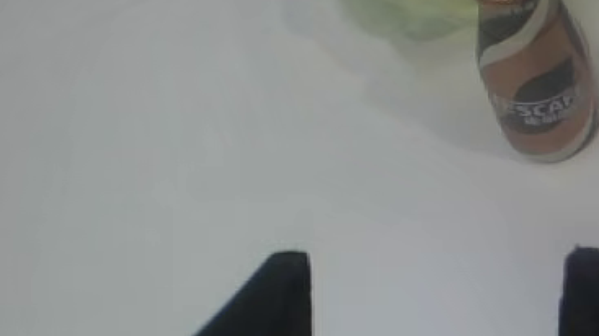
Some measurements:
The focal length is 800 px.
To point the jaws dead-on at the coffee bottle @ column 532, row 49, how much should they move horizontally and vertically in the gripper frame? It's 5.0 centimetres right and 4.3 centimetres down.
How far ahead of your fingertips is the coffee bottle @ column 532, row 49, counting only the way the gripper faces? 26.2 centimetres in the pointing direction.
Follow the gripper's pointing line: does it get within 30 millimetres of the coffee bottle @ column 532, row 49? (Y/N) N
